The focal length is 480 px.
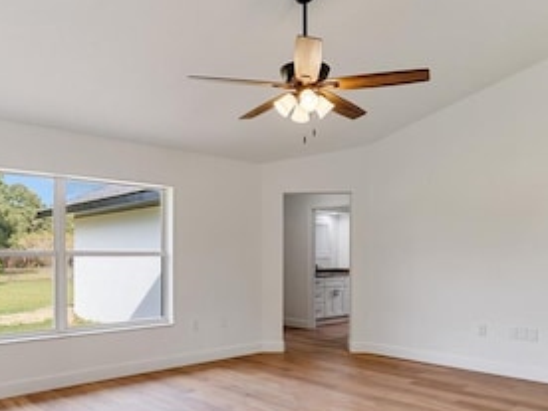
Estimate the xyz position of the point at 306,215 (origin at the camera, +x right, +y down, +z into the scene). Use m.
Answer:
(0.55, 0.24, 8.72)

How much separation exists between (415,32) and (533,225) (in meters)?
2.44

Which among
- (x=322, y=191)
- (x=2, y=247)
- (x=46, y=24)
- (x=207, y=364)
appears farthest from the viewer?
(x=322, y=191)

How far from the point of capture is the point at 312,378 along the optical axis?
497 centimetres

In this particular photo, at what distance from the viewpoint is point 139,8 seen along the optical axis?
3227 millimetres

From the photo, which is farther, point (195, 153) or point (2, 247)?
point (195, 153)

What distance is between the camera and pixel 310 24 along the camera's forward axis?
3.76 meters

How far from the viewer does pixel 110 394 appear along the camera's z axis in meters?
4.29

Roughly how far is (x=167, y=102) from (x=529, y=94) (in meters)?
3.70

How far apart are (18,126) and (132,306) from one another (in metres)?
2.28

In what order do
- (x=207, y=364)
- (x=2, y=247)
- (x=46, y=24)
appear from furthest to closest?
(x=207, y=364), (x=2, y=247), (x=46, y=24)

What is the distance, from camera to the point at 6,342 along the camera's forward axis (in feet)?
13.8

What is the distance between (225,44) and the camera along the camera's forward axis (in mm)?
3750

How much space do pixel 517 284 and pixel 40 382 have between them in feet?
16.2

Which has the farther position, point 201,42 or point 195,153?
point 195,153

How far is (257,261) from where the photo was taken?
21.5 ft

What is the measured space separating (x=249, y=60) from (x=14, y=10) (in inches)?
66.5

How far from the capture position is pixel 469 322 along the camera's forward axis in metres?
5.47

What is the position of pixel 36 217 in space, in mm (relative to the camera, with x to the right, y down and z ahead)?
(-2361, 143, 4632)

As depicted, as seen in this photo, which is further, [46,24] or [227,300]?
[227,300]

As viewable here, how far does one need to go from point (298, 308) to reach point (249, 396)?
4.44 meters

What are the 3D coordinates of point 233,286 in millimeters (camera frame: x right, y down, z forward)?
(-560, 1112, 6242)

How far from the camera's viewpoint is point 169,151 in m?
5.73
